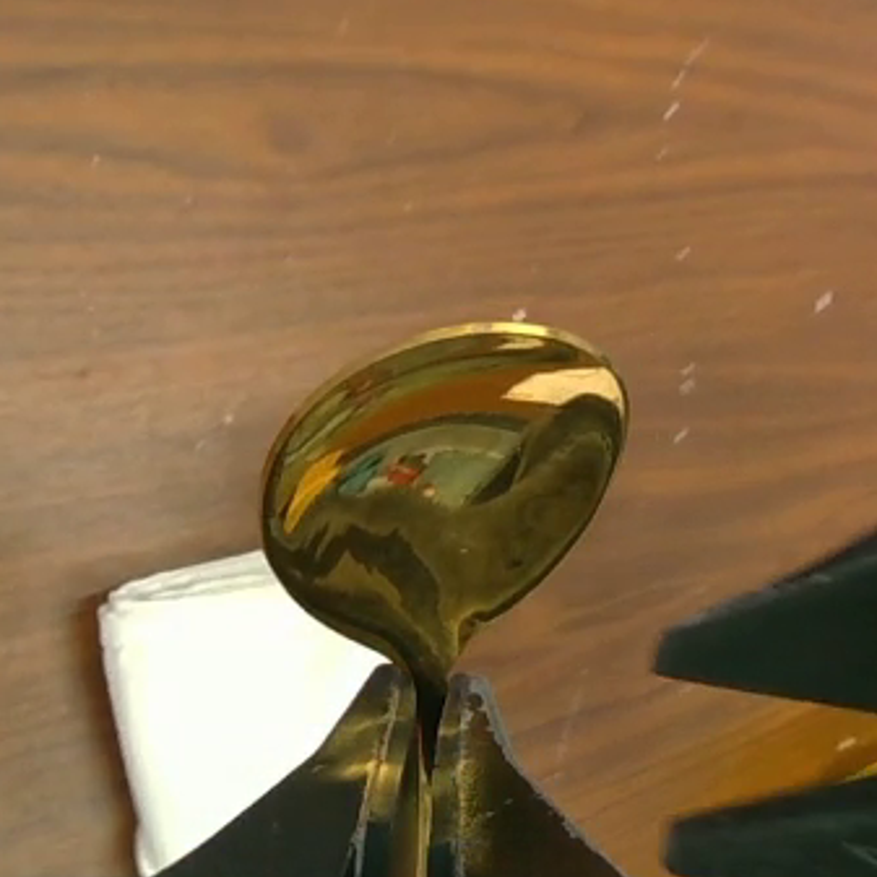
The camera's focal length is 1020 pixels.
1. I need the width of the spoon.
36 mm.
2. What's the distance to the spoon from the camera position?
117 mm.
